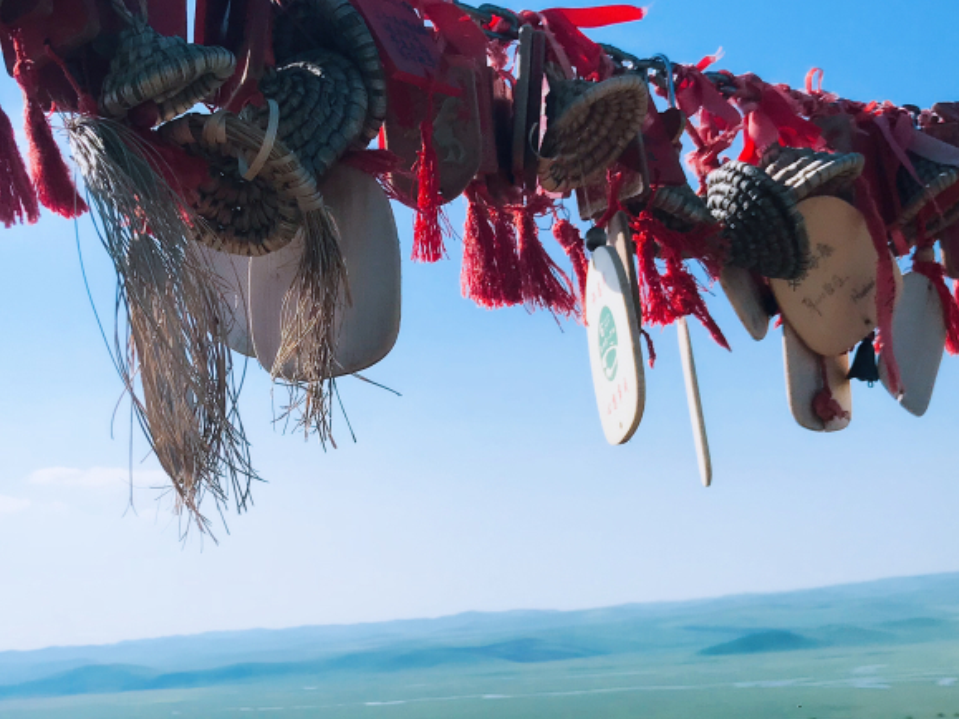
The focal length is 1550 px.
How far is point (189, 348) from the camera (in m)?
0.613
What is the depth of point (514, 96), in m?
0.751
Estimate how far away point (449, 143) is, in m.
0.735
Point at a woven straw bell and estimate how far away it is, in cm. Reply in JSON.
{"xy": [335, 35], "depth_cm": 67.4}
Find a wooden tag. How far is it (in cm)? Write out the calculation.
Pixel: (360, 267)
Edges: (269, 371), (388, 199)
Apparent span = sqrt((388 - 269)^2 + (371 - 199)^2) = 209 px
Actual span ≈ 9.5 cm
Depth = focal length * actual span / apparent span = 1550 * 9.5 / 209 = 70.5 cm
